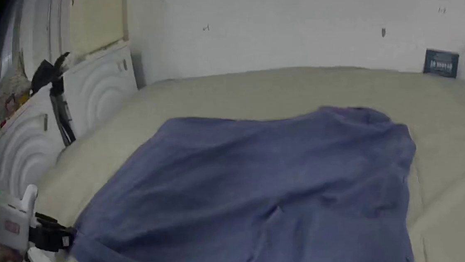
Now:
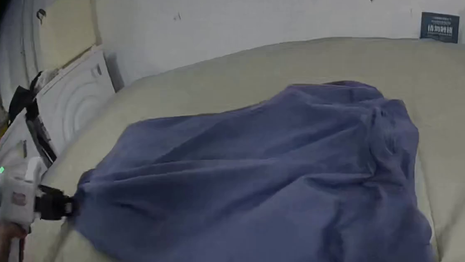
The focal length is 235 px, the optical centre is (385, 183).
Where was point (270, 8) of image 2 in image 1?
[293, 34]
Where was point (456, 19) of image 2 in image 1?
[456, 56]
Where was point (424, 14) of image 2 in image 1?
[428, 51]
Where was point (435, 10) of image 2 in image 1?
[438, 47]
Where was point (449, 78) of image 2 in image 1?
[444, 109]
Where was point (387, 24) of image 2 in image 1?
[395, 58]
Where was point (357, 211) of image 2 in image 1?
[376, 189]
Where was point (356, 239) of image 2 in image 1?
[375, 205]
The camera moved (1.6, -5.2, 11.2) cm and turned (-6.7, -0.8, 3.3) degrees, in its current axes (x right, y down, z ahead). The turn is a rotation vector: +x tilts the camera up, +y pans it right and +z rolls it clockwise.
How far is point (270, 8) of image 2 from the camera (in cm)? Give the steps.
Match in image 1: (293, 34)
Lens distortion: too large to triangulate
Depth ≈ 76.0 cm
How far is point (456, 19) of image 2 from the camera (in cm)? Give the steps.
Match in image 1: (456, 56)
Lens distortion: too large to triangulate
Depth ≈ 86.8 cm
